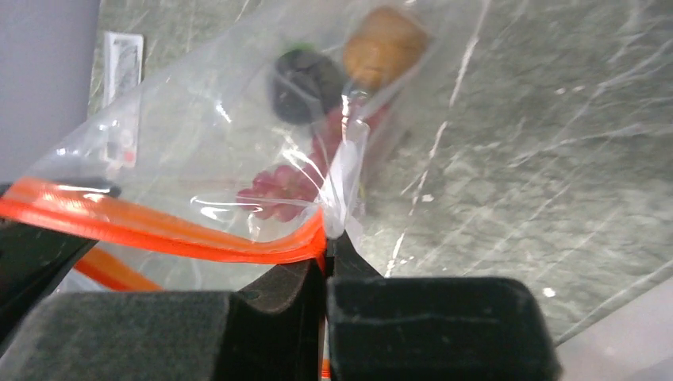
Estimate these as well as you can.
- In terms of distance to the camera, which is greater: the surface at (305,101) or the surface at (438,105)?
- It would be the surface at (305,101).
- What is the distance between the camera and the surface at (113,101)? Measure in m. Roughly is fine.
- The surface at (113,101) sits about 0.47 meters away.
- What's the camera depth reading for the surface at (51,73)? Measure in m. Roughly is fine.
- 0.47 meters, roughly.
- What distance separates the surface at (376,194) from the camera? Measure in m. Roughly is fine.
- It's 0.31 meters away.
- What depth would a depth sensor at the camera report for the surface at (274,132)? Measure in m. Roughly is fine.
- Approximately 0.35 meters.
